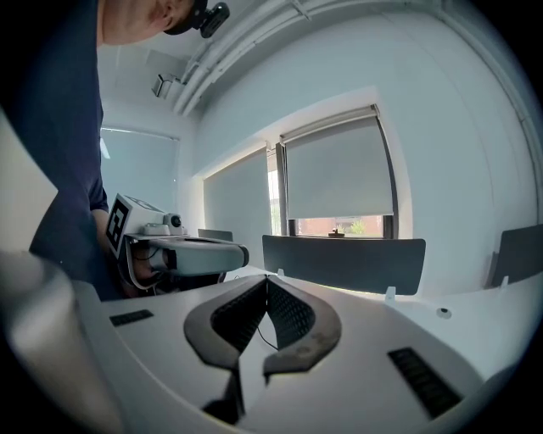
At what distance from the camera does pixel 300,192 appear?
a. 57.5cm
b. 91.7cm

b. 91.7cm

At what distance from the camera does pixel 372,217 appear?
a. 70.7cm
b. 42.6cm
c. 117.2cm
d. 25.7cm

a. 70.7cm

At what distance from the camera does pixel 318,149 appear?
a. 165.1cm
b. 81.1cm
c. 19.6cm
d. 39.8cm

b. 81.1cm

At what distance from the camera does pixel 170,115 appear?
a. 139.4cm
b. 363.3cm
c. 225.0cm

a. 139.4cm

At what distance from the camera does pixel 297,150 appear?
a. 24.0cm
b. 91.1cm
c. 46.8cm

b. 91.1cm

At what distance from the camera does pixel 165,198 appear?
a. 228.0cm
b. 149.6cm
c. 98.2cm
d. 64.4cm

b. 149.6cm

